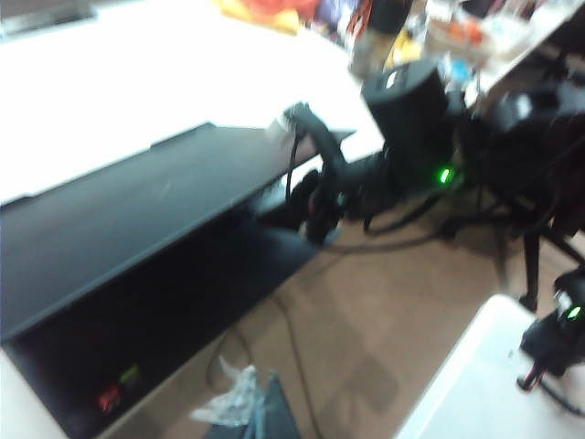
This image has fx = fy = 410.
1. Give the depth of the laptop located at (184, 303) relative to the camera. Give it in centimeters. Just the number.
42.2
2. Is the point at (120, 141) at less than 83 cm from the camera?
Yes.
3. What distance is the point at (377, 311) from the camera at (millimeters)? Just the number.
1392
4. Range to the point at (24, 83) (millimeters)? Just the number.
584
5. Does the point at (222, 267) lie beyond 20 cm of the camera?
Yes.
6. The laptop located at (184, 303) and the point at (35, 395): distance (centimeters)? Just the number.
14.3
